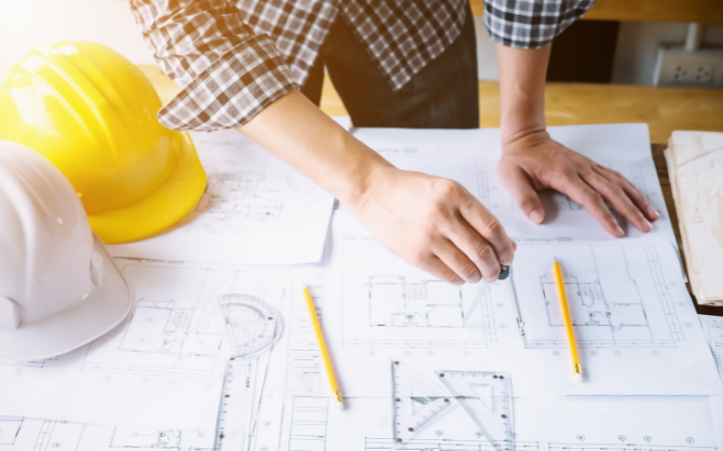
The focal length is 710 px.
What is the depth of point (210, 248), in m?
0.931
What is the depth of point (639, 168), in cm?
100.5
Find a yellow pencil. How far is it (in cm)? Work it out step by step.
Location: (324, 351)
Opposite edges: (304, 286), (340, 409)
Size in pixels = sqrt((340 - 304)^2 + (409 - 286)^2) = 128 px
True size ≈ 13.9 cm
Distance from the camera = focal length * true size / size in pixels = 710 * 13.9 / 128 = 77.1 cm
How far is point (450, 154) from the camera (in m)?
1.046
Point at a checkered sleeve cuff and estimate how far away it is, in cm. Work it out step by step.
Location: (231, 89)
Opposite edges: (165, 125), (283, 59)
Size in pixels = sqrt((283 - 165)^2 + (125 - 59)^2) = 135 px
True size ≈ 15.6 cm
Distance from the camera = focal length * true size / size in pixels = 710 * 15.6 / 135 = 82.0 cm
